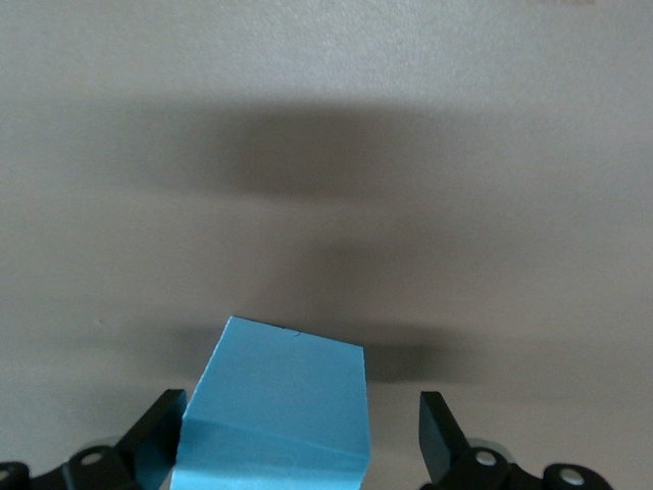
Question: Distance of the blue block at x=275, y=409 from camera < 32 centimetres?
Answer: yes

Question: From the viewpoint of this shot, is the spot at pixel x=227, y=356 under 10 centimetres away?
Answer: no

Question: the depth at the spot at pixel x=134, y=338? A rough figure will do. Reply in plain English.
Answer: The spot at pixel x=134, y=338 lies at roughly 17 centimetres from the camera.

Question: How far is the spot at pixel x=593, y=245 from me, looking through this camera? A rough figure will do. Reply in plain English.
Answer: The camera is separated from the spot at pixel x=593, y=245 by 15 centimetres.

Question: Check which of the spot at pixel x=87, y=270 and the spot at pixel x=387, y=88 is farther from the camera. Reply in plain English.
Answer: Of the spot at pixel x=87, y=270 and the spot at pixel x=387, y=88, the one with the larger depth is the spot at pixel x=87, y=270.

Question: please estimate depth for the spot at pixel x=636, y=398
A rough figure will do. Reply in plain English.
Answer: From the lens, the spot at pixel x=636, y=398 is about 18 centimetres away.

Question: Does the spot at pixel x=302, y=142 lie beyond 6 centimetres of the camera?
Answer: yes

